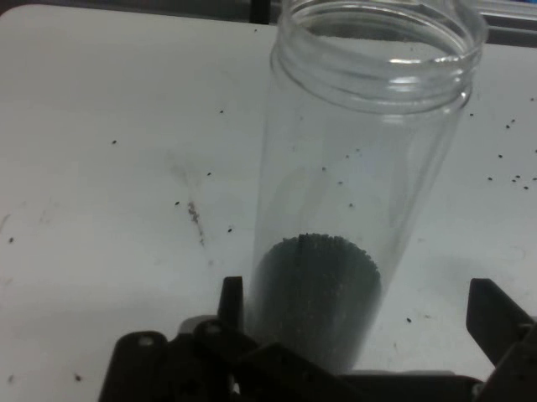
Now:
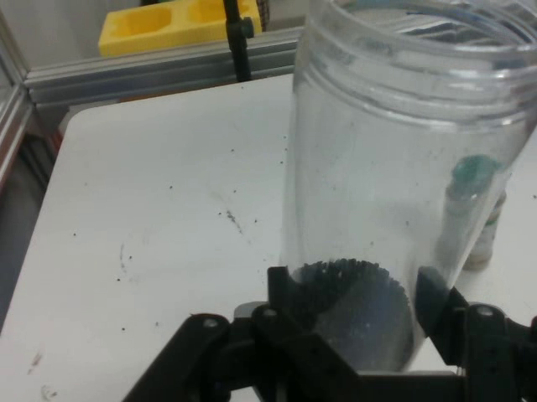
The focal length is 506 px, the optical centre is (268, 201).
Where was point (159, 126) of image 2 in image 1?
[123, 51]
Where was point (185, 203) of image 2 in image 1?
[128, 174]
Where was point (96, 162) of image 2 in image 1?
[14, 80]
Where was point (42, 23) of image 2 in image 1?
out of view
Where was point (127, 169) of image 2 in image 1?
[56, 100]
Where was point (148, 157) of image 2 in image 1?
[93, 91]
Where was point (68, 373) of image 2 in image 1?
out of view
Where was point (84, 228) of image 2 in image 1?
out of view
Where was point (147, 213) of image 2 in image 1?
[62, 175]
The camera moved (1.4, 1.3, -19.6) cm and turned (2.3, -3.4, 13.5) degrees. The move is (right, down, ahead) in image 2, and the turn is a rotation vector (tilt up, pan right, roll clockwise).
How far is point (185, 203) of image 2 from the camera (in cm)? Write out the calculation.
Same point in image 1: (128, 174)
Lens distortion: small
With the camera's turn undone = (128, 174) rotated by (-2.3, 3.4, -13.5) degrees = (160, 224)
Shift in x = 160 − 185 = -25 px
Pixels from centre = 160 − 268 = -108 px
Depth = (focal length × move right − pixels from centre × move ahead) / shift = (506 × 1.4 − (-108) × (-19.6)) / (-25) = (708.4 − 2116.8) / (-25) = -1408.4 / (-25) = 56.3 cm
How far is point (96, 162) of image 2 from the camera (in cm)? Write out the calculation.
Same point in image 1: (14, 80)
Lens distortion: small
With the camera's turn undone = (14, 80) rotated by (-2.3, 3.4, -13.5) degrees = (34, 161)
Shift in x = 34 − 96 = -62 px
Pixels from centre = 34 − 268 = -234 px
Depth = (focal length × move right − pixels from centre × move ahead) / shift = (506 × 1.4 − (-234) × (-19.6)) / (-62) = (708.4 − 4586.4) / (-62) = -3878 / (-62) = 62.5 cm
